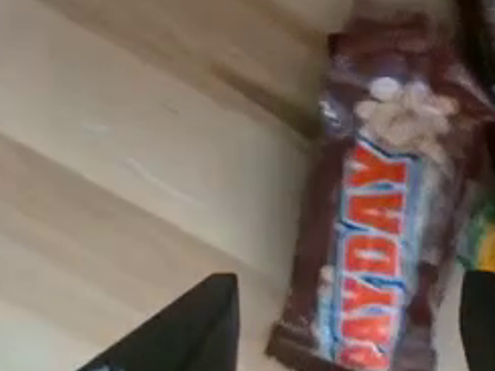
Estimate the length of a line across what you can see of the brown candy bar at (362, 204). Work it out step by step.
Real size ≈ 3.2 cm
Edge pixels: (305, 193), (457, 224)
Size in the image = sqrt((457 - 305)^2 + (224 - 193)^2) = 155 px
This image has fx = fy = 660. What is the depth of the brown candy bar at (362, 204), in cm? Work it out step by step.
Distance = focal length * real size / size in the image = 660 * 3.2 / 155 = 13.6 cm
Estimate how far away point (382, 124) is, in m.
0.128
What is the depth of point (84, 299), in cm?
17.2
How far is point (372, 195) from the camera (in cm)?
13.2
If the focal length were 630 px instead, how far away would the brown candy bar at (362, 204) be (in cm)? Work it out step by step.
Distance = focal length * real size / size in the image = 630 * 3.2 / 155 = 13.0 cm
